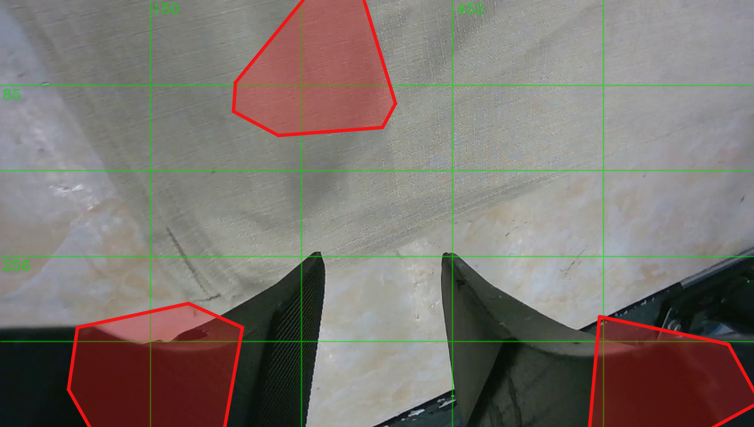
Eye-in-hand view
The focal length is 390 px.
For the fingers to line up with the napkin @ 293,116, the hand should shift 4 cm left.
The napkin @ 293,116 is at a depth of 16 cm.
